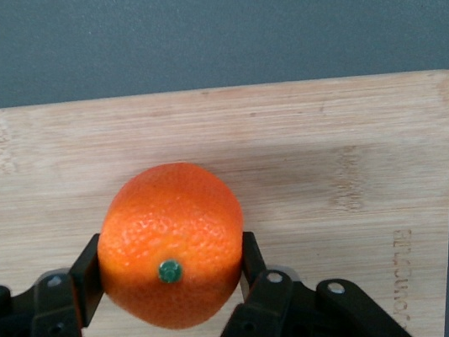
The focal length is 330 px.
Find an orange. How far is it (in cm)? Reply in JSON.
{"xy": [169, 248], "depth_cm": 12.0}
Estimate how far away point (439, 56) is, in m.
0.18
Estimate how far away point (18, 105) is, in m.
0.18
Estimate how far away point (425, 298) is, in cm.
18.4
